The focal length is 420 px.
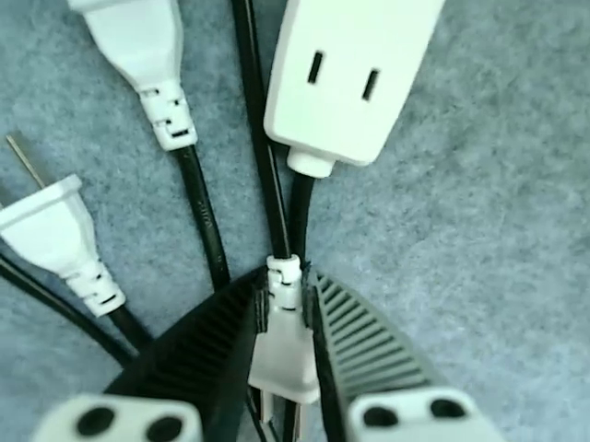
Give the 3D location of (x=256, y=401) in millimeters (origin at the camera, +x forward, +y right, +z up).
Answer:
(133, -12, -57)

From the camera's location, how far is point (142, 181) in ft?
0.367

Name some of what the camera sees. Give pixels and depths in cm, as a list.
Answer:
- grey mat [479,230]: 11.8 cm
- loose plug [51,235]: 10.4 cm
- white socket block [355,78]: 8.9 cm
- small white plug [281,354]: 12.4 cm

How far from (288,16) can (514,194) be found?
0.252ft

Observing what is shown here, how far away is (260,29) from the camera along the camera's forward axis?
0.101 m

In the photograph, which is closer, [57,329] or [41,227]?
[41,227]

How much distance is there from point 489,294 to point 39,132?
13.2 cm

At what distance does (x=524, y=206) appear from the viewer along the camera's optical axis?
0.116 m

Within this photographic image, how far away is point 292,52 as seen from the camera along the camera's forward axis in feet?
0.289

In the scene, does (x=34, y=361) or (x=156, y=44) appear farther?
(x=34, y=361)

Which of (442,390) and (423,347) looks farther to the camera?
(423,347)

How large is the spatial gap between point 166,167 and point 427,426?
8.5 cm

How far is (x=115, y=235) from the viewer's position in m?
0.116

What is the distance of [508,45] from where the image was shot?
0.342ft

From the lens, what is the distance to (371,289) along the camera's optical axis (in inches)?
4.81

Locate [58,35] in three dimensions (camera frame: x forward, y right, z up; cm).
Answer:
(10.1, -5.7, 4.5)

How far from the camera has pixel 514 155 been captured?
0.112m

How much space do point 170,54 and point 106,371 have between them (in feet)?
0.314
